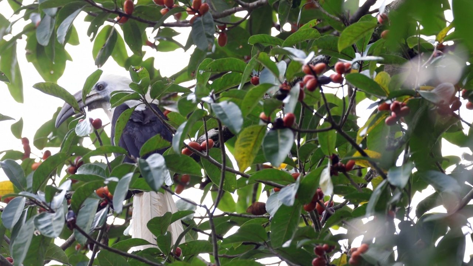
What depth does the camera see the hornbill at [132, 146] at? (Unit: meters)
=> 2.36
